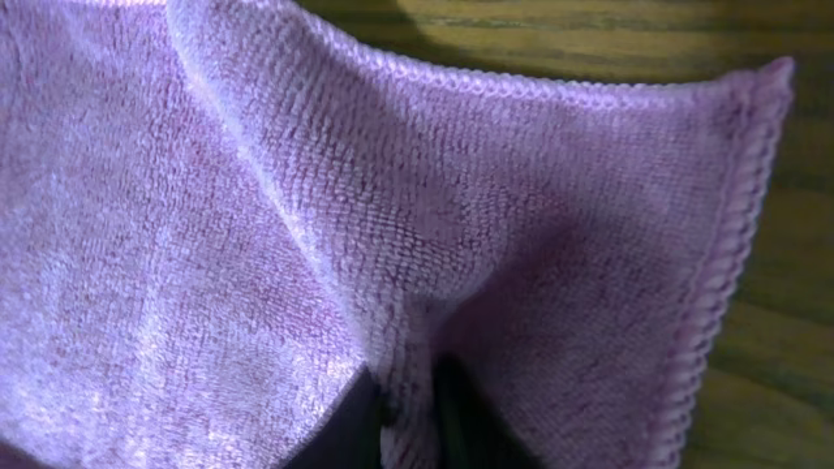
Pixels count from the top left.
Is the cloth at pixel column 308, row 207 on the left or right of the gripper as seen in the photo?
Answer: left
Give the along-axis distance from the fingertip plane to the cloth. Use centimeters. Leave out the unit.
Answer: 2.4
Work out whether, in its camera frame, the gripper shifts up or down to point straight at the cloth.
Answer: up
